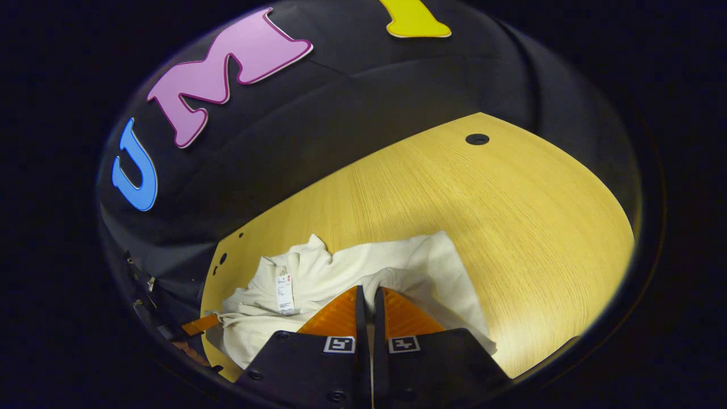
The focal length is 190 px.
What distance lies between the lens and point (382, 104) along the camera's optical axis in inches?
13.53

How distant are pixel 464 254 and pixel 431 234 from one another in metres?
0.054

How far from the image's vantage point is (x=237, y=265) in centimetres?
40.9

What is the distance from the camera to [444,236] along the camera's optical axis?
201 mm

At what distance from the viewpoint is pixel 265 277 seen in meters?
0.304

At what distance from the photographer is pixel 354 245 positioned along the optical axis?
280 mm

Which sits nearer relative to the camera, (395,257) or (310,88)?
(395,257)

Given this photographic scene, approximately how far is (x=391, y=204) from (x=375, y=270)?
0.132m

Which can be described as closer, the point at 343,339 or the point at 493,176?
the point at 343,339

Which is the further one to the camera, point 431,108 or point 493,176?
point 431,108

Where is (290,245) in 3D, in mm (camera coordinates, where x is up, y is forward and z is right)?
(-86, 355, -156)

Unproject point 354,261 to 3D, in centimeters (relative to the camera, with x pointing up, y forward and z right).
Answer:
(-8.0, 23.8, -1.4)

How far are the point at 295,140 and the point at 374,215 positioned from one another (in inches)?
10.09

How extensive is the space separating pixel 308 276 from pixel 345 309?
0.603ft

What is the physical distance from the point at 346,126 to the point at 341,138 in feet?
0.116

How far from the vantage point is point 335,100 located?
0.308 m

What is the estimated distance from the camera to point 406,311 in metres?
0.094

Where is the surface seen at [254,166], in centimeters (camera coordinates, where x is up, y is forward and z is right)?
(11.8, 36.9, -26.4)

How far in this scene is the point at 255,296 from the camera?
0.275 m

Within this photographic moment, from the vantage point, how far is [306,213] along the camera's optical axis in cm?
40.3

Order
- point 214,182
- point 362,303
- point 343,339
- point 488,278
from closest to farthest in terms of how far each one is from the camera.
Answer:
point 343,339
point 362,303
point 488,278
point 214,182

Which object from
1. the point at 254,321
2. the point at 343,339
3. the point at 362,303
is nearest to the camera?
the point at 343,339

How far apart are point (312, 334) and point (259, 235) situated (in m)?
0.464
